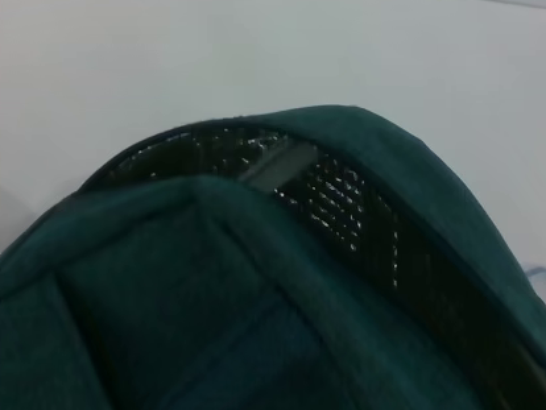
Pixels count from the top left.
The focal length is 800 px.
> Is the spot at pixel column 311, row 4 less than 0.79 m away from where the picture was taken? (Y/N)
Y
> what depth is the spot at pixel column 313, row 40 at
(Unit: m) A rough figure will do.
0.58 m
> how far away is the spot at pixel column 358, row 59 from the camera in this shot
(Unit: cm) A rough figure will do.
61 cm
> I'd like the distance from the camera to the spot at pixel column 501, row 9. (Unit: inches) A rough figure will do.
33 in
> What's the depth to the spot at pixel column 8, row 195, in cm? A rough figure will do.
36 cm
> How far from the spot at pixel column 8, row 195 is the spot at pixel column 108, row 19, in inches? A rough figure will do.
6 in
